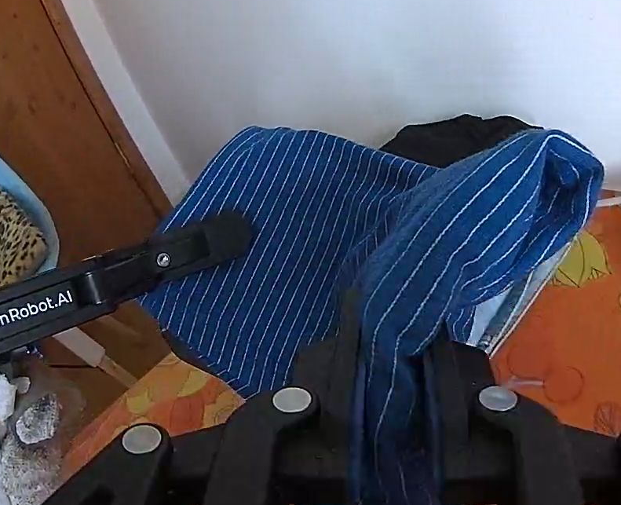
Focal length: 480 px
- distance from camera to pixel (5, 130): 116.7 centimetres
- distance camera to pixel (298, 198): 21.1 centimetres
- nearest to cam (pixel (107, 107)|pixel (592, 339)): pixel (592, 339)
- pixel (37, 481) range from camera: 16.0 centimetres
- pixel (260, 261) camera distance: 20.3 centimetres
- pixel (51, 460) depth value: 16.7 centimetres
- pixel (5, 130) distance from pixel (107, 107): 39.6 centimetres
